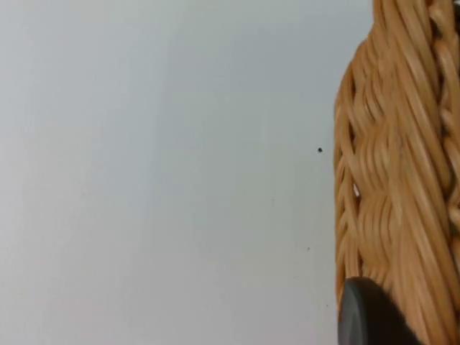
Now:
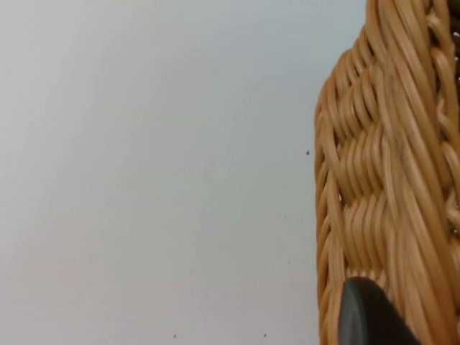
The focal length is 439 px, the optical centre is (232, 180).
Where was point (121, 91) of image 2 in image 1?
[64, 145]
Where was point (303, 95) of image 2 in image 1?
[304, 54]
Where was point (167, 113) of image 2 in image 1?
[131, 151]
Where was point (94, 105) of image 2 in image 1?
[36, 177]
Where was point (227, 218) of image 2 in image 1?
[240, 261]
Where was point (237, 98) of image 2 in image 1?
[216, 95]
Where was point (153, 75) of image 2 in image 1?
[99, 106]
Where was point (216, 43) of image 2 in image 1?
[170, 28]
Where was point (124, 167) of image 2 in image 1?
[95, 244]
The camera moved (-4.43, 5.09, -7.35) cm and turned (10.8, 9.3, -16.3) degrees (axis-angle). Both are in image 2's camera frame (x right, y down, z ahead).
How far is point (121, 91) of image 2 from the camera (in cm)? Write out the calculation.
In image 1: (64, 145)
Lens distortion: small
Without the rotation = (64, 145) rotated by (-10.8, -9.3, 16.3) degrees = (-15, 168)
Shift in x = -15 - 121 = -136 px
Pixels from centre = -15 - 232 = -247 px
Depth = (focal length * move right - pixels from centre * move ahead) / shift = (439 * (-4.43) - (-247) * (-7.35)) / (-136) = (-1944.77 - 1815.45) / (-136) = -3760.22 / (-136) = 27.6 cm
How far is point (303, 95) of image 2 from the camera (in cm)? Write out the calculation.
In image 1: (304, 54)
Lens distortion: small
Without the rotation = (304, 54) rotated by (-10.8, -9.3, 16.3) degrees = (251, 154)
Shift in y = 154 - 95 = 59 px
Pixels from centre = 154 - 180 = -26 px
Depth = (focal length * move down - pixels from centre * move ahead) / shift = (439 * 5.09 - (-26) * (-7.35)) / 59 = (2234.51 - 191.1) / 59 = 2043.41 / 59 = 34.6 cm
